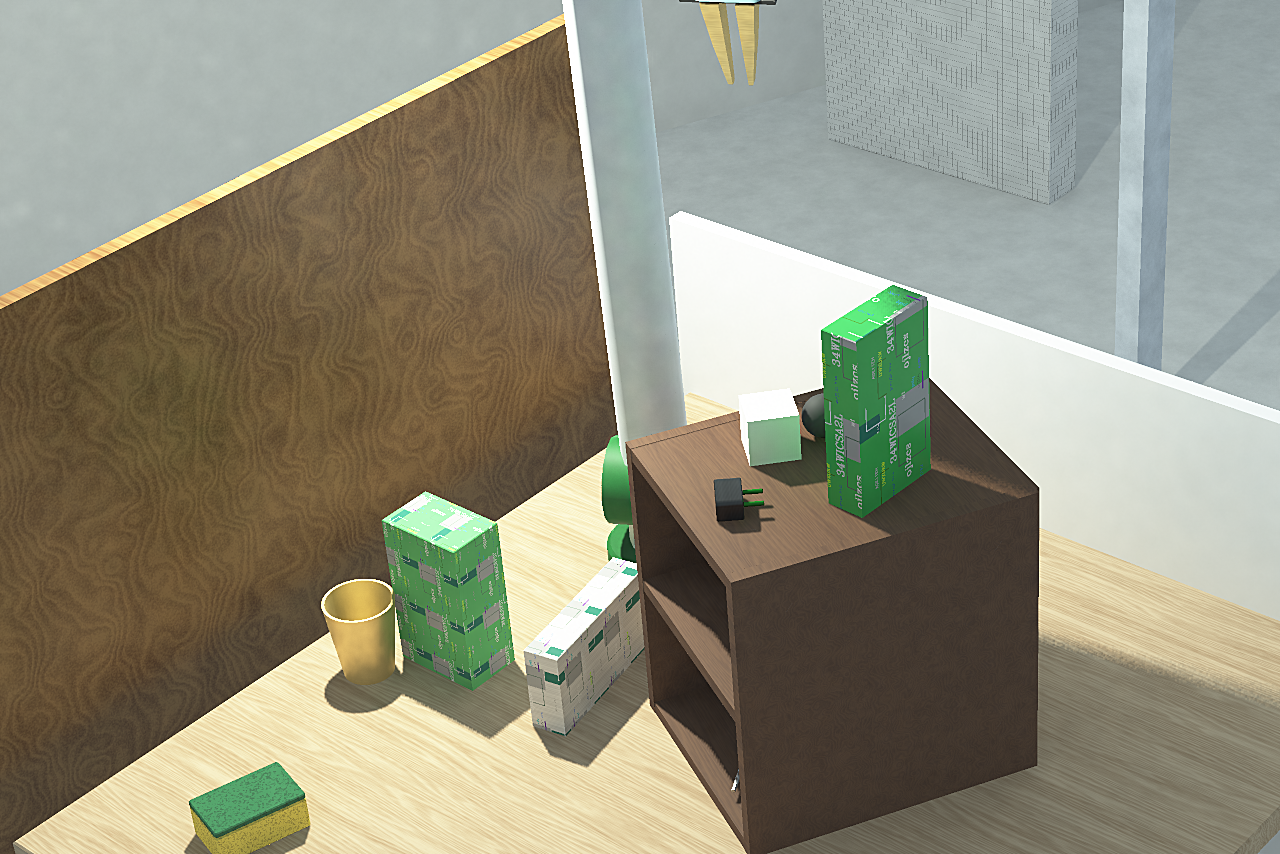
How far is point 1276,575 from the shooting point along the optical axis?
2483 mm

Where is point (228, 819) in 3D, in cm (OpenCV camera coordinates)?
(-37.5, 35.8, 231.1)

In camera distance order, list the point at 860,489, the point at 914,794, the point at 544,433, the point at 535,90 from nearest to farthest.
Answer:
the point at 860,489, the point at 914,794, the point at 535,90, the point at 544,433

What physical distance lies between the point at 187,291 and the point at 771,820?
74.7 centimetres

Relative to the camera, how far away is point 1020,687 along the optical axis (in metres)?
2.293

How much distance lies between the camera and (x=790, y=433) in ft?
7.369

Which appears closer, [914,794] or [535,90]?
[914,794]

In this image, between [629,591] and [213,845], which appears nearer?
[213,845]

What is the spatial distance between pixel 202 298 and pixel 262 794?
0.479m

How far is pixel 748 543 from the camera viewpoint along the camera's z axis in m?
2.157

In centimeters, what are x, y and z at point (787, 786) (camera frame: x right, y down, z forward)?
(13.1, 31.8, 224.5)

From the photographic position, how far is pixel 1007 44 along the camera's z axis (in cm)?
496.2

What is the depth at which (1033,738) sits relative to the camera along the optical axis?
7.645 ft

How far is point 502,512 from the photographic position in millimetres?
2884

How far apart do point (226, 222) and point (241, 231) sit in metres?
0.023

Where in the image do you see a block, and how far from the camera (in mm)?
(770,427), 2240 mm

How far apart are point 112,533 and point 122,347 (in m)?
0.189

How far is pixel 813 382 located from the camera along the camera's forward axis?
281.0 centimetres
